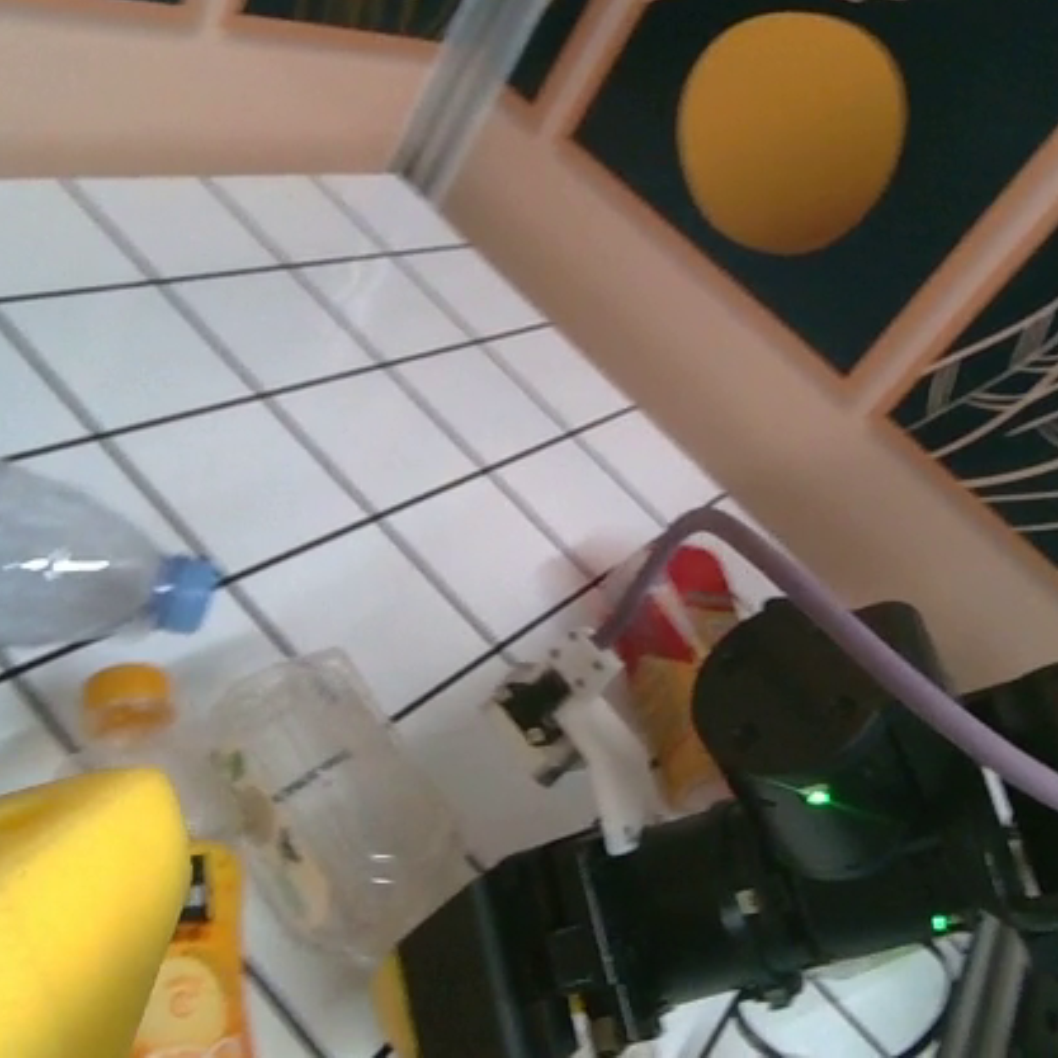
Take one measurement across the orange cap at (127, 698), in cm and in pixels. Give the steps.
Physical size ≈ 2.3 cm
Opposite edges: (124, 666), (130, 729)
Size in the image = √((130 - 124)² + (729 - 666)²) = 63 px
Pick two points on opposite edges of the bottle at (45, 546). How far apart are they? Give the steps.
Physical size ≈ 6.5 cm
Opposite edges: (22, 646), (60, 486)
Size in the image = √((60 - 22)² + (646 - 486)²) = 164 px
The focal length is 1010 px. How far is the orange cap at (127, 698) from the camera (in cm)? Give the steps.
Depth = focal length · physical size / size in the image = 1010 · 2.3 / 63 = 36.9 cm
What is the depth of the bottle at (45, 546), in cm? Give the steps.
Depth = focal length · physical size / size in the image = 1010 · 6.5 / 164 = 40.0 cm
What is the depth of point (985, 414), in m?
0.743
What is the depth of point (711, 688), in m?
0.285
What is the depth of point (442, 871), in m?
0.423
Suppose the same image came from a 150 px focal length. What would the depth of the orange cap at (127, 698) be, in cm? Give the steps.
Depth = focal length · physical size / size in the image = 150 · 2.3 / 63 = 5.5 cm
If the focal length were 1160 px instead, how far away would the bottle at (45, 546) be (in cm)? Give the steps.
Depth = focal length · physical size / size in the image = 1160 · 6.5 / 164 = 46.0 cm
